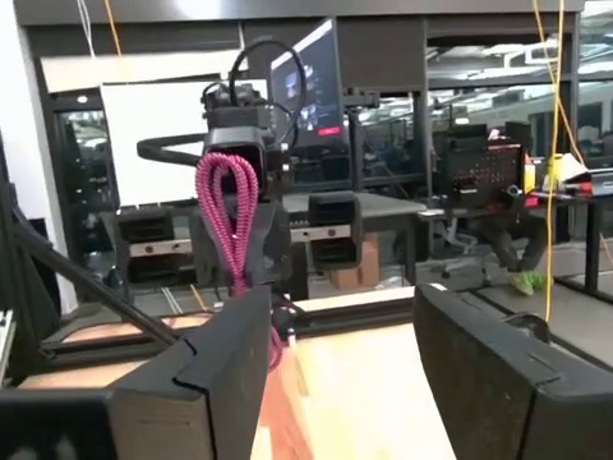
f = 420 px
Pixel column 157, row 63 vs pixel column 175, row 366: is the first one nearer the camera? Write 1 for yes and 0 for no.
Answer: 0
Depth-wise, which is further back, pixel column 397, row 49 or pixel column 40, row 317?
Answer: Looks like pixel column 397, row 49.
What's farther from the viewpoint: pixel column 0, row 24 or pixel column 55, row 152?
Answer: Pixel column 55, row 152 is deeper.
